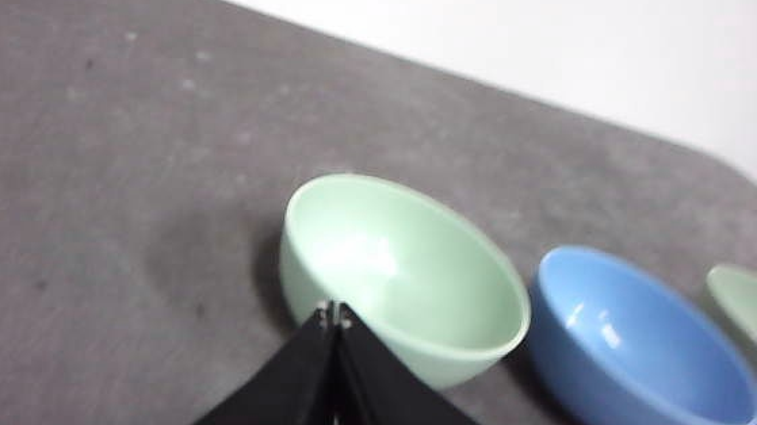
Prompt: Robot: what's my move to the blue bowl at pixel (626, 353) in my own frame, on all axes? In millimeters, please.
Response: right: 192, down: 165, forward: 230

Prompt: If the jaws kept going straight ahead, would they pass within 40 millimetres of the pale green bowl at pixel (373, 245)? Answer yes or no.
Response: No

Prompt: Determine if the end effector, advanced 140 millimetres along its pointing direction, would still be short of the pale green bowl at pixel (373, 245). Answer yes or no.
Response: Yes

